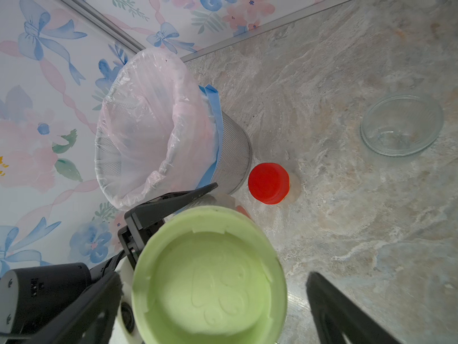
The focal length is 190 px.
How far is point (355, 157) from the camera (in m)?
0.38
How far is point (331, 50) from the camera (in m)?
0.43
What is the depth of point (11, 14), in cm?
49.3
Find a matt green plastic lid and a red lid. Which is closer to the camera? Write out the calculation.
Matt green plastic lid: pixel (210, 293), depth ≈ 9.8 cm
Red lid: pixel (269, 177), depth ≈ 34.0 cm
Compare the depths: 9.8 < 34.0
Answer: matt green plastic lid
